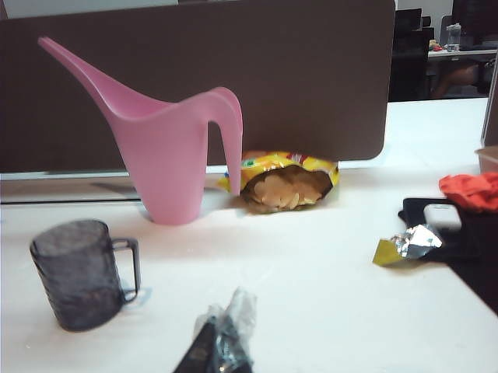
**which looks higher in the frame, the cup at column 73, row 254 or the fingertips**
In the frame, the cup at column 73, row 254 appears higher than the fingertips.

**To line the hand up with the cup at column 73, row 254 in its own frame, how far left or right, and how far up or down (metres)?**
Go 0.173m left and 0.160m down.

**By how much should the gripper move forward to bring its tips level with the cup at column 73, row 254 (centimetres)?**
Approximately 19.8cm.

